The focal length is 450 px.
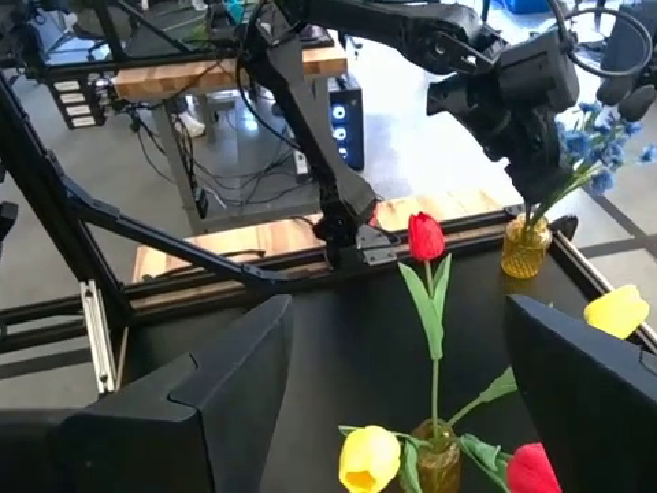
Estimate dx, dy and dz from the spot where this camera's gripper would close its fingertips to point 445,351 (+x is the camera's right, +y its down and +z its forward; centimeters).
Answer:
(14.9, 13.3, 52.1)

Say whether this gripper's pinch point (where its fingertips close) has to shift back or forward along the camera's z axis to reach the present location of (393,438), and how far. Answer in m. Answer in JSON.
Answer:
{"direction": "forward", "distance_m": 0.148}

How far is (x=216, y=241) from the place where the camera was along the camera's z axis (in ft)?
2.784

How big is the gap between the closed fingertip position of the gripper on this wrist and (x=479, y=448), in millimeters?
256

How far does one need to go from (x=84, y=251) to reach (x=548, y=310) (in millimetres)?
640

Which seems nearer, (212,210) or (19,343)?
(19,343)

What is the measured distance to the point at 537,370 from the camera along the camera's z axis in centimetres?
8.9

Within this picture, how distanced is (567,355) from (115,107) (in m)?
1.816

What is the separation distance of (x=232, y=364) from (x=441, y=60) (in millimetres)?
451

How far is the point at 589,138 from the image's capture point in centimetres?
53.4

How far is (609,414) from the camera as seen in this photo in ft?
0.220

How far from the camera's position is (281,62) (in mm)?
574

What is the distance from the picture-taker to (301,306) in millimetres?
719

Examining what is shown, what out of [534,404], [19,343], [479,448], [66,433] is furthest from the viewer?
[19,343]

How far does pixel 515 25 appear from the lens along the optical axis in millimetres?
4286

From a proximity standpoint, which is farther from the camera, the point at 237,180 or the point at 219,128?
the point at 219,128

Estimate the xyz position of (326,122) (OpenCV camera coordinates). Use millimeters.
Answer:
(-2, -177, 635)

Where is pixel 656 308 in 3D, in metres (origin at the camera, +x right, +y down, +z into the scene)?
(1.296, 0.247, 1.636)

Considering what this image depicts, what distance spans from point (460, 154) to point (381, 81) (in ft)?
4.104

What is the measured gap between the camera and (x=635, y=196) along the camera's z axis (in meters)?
2.176

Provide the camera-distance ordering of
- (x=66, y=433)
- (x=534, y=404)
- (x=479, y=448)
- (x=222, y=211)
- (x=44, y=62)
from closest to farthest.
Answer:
1. (x=66, y=433)
2. (x=534, y=404)
3. (x=479, y=448)
4. (x=44, y=62)
5. (x=222, y=211)

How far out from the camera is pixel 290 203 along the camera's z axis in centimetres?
196.8

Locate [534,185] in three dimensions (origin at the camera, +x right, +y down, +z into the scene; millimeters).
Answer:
(238, -70, 493)

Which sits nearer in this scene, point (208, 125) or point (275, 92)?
point (275, 92)

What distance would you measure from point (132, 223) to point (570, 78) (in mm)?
553

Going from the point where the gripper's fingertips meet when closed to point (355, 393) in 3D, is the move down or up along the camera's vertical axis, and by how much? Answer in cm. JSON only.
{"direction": "down", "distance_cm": 17.9}

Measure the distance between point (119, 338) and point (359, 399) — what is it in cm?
38.0
